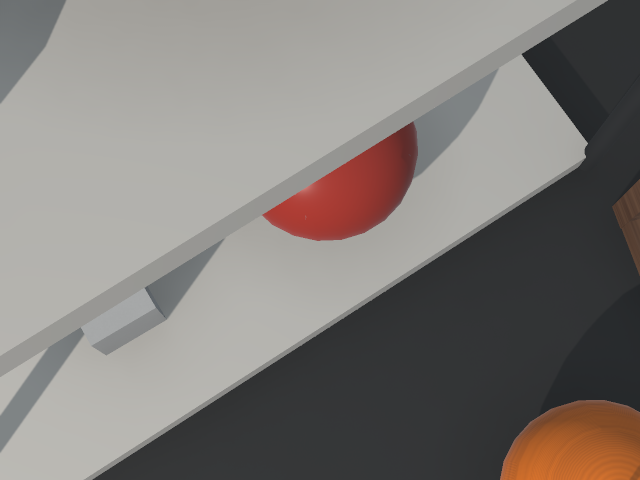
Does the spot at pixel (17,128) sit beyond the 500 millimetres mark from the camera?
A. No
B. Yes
A. No
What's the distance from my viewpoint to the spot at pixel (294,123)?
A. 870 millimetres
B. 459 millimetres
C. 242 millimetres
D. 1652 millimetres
C. 242 millimetres
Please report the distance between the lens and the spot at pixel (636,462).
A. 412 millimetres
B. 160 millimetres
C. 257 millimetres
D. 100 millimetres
A. 412 millimetres
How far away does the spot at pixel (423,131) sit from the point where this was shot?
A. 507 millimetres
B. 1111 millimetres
A. 507 millimetres
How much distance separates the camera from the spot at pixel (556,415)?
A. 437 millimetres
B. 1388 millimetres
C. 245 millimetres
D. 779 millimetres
A. 437 millimetres
